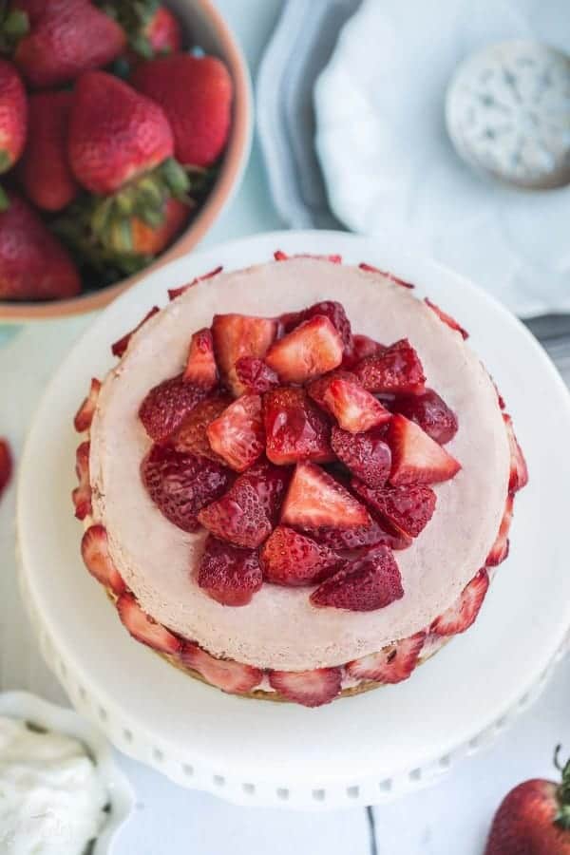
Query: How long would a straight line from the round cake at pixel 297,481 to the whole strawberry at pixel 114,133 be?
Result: approx. 8.5 inches
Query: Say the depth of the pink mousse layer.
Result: approx. 23.2 inches
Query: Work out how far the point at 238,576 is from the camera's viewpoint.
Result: approx. 22.7 inches
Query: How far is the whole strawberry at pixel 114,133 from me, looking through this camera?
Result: approx. 27.9 inches
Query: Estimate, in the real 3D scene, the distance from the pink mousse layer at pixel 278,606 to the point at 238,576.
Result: approx. 0.9 inches
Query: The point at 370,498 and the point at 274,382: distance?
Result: approx. 2.2 inches
